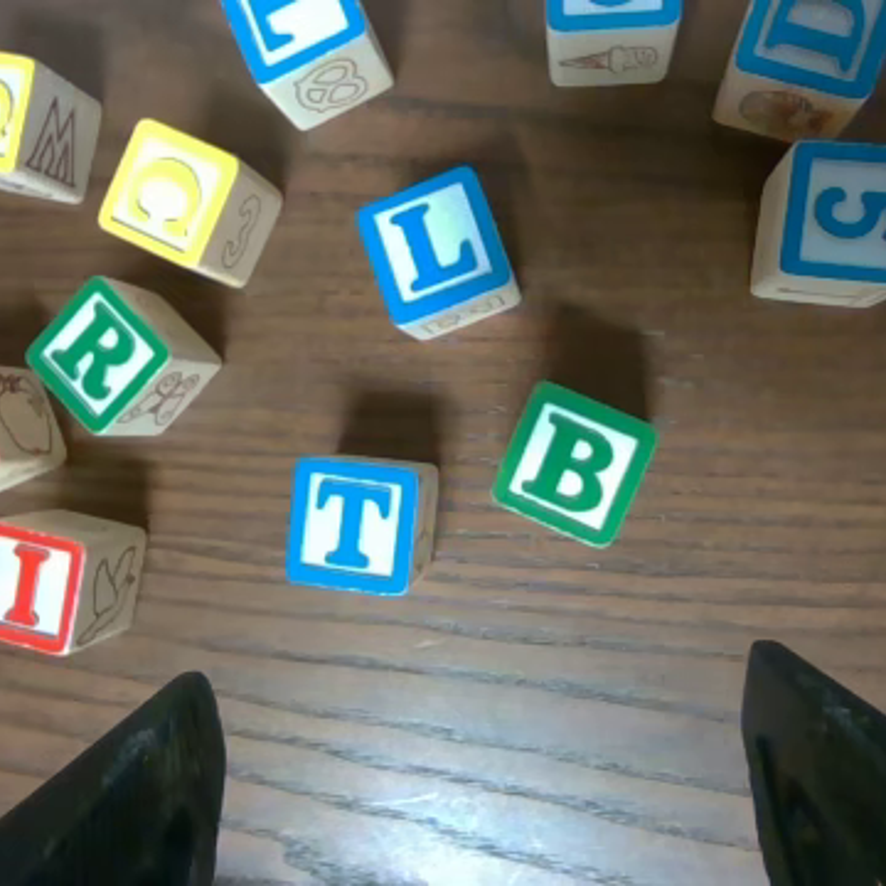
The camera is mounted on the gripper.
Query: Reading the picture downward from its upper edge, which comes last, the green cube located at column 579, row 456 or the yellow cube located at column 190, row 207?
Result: the green cube
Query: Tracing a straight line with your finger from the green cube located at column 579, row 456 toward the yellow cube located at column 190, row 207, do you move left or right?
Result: left
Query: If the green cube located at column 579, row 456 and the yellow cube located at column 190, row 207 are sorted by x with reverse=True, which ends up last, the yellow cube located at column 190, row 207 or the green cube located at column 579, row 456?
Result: the yellow cube
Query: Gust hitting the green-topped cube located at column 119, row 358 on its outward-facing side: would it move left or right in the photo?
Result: right
